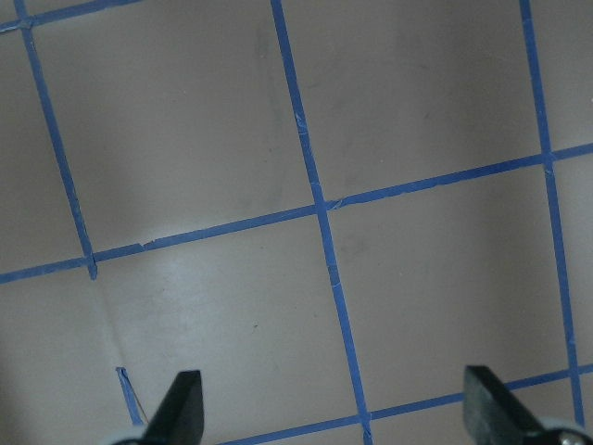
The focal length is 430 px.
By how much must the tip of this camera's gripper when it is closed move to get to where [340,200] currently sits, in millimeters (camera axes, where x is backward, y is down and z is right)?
(-283, -80, 31)

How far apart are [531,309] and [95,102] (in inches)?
19.67

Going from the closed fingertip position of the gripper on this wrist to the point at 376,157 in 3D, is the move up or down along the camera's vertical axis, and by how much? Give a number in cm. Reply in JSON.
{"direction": "up", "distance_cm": 12.4}

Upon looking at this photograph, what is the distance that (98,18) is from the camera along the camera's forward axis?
0.413 meters

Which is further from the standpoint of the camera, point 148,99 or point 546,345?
point 546,345

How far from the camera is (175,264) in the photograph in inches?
17.73

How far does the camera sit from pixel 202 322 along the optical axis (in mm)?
460

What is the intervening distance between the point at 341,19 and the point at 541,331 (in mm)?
389

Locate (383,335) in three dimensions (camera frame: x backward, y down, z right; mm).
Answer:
(-465, 121, 91)

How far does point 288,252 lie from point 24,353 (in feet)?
1.004

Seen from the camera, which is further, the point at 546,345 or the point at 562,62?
the point at 546,345

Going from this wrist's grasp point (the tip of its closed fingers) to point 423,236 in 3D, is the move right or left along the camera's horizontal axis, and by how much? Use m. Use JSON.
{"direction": "right", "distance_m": 0.119}

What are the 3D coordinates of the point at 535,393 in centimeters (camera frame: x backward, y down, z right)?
(-47.8, 19.1, 26.4)

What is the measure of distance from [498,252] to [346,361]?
0.199 metres

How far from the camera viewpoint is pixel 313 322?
462 millimetres

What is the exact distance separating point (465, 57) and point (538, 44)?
0.074 metres

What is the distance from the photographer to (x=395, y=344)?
467 millimetres

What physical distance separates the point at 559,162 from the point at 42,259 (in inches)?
21.38

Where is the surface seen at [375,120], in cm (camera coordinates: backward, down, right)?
(-43.2, -10.2, 7.7)

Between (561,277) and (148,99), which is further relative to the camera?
(561,277)

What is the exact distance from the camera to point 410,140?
0.435m

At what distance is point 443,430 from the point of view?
483 mm

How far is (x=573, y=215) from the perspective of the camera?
44.9 centimetres

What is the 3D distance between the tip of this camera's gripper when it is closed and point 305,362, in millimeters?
322

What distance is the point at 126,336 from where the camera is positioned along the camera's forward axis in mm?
461
